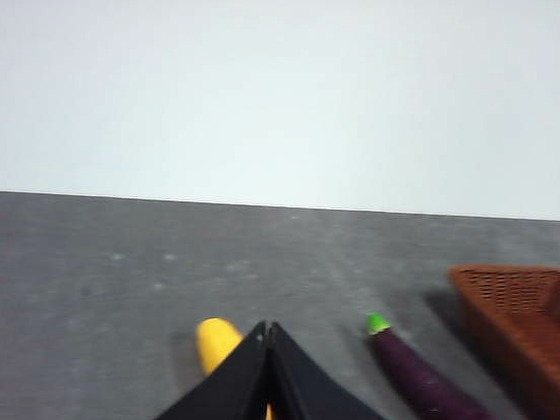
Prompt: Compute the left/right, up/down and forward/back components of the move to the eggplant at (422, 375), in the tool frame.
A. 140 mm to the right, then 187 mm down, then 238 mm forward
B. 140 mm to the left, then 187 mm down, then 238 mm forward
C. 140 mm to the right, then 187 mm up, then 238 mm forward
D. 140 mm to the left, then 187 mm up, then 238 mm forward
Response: A.

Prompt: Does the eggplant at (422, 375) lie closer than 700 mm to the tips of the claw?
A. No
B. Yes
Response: B.

